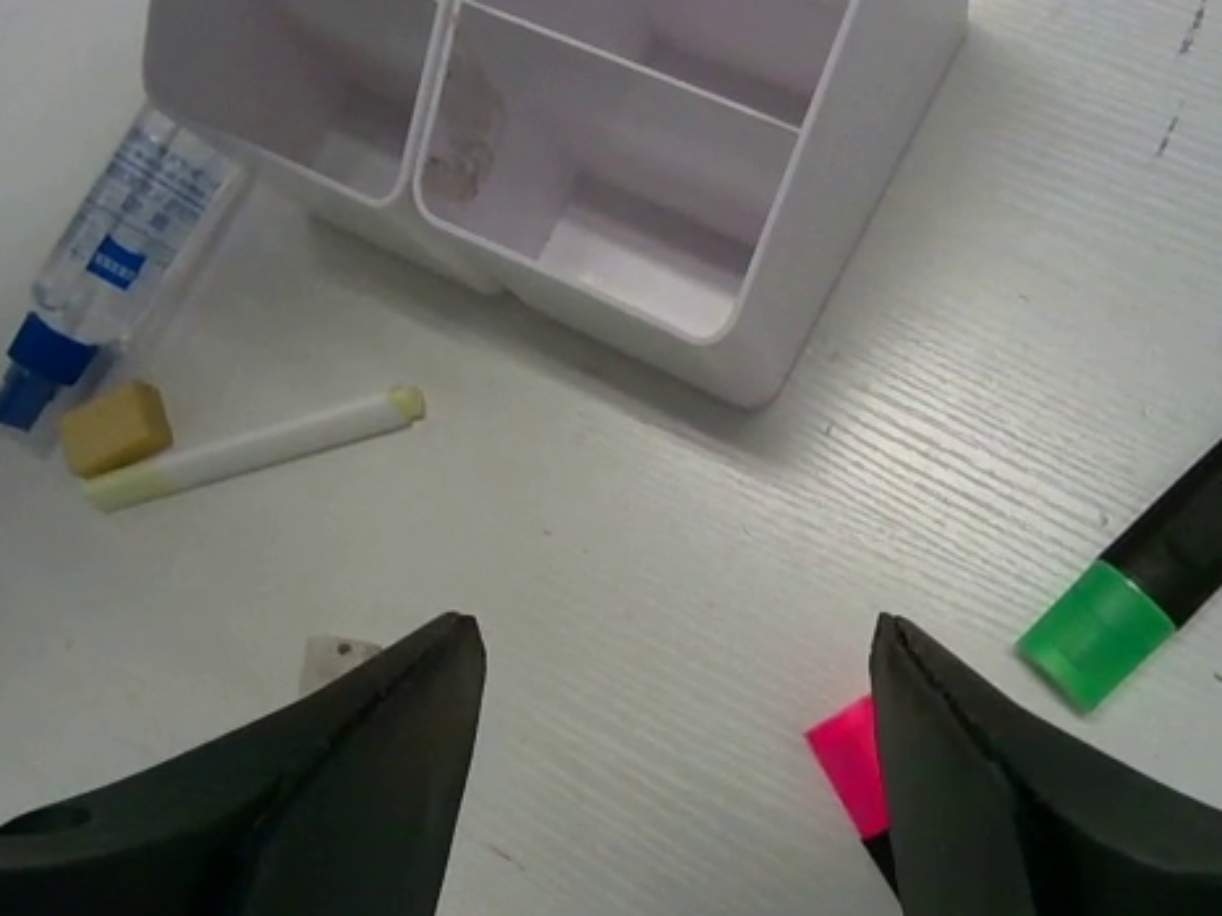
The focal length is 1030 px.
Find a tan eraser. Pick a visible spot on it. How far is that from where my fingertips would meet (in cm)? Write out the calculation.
Where the fingertips would meet: pixel (674, 640), depth ≈ 14.9 cm
Tan eraser: pixel (111, 430), depth ≈ 34.1 cm
Forward = object depth - fingertip depth = 34.1 - 14.9 = 19.2 cm
Right of the fingertips ≈ -19.7 cm
Down from the fingertips ≈ -4.9 cm
Distance = sqrt(forward^2 + right^2 + down^2) = sqrt(19.2^2 + (-19.7)^2 + (-4.9)^2) = 27.9 cm
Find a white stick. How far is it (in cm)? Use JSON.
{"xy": [247, 448], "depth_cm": 34.0}
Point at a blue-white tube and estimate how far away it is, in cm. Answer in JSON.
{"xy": [116, 265], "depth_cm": 33.6}
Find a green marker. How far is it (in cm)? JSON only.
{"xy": [1191, 537], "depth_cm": 26.6}
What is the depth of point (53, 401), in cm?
36.2
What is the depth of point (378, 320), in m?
0.34
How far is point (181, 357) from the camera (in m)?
0.35
